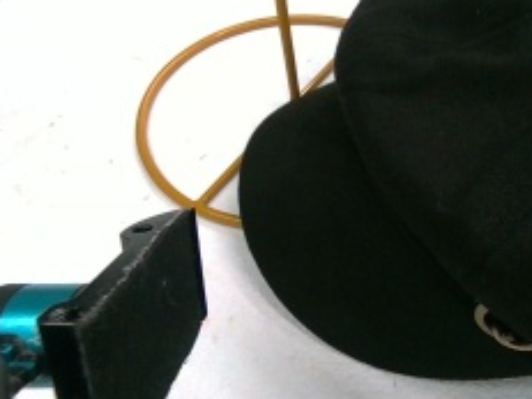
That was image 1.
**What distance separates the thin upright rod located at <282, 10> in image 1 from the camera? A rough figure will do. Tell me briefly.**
That's 22 cm.

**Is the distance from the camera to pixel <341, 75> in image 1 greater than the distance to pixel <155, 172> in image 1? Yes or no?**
no

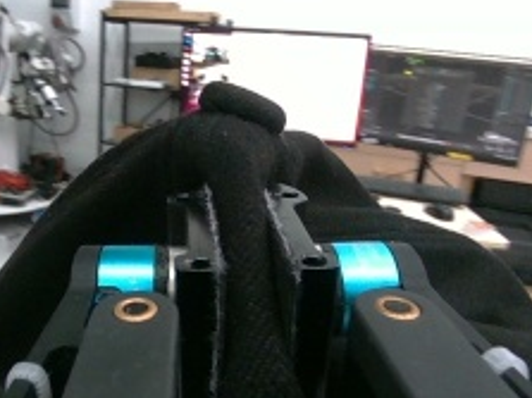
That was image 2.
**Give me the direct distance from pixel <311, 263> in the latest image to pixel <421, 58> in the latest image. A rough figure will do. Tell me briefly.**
Around 179 cm.

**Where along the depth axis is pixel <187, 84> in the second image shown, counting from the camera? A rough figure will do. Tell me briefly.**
178 cm.

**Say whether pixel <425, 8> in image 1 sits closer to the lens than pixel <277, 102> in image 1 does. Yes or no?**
yes

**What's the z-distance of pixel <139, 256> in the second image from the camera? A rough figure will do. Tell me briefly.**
Roughly 9 cm.

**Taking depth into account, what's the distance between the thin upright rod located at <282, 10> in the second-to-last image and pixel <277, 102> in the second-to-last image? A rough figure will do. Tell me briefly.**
That's roughly 5 cm.

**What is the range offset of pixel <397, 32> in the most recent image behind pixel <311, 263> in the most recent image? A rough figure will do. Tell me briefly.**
Around 278 cm deeper.

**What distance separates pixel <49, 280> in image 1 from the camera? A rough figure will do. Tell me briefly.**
Close to 22 cm.

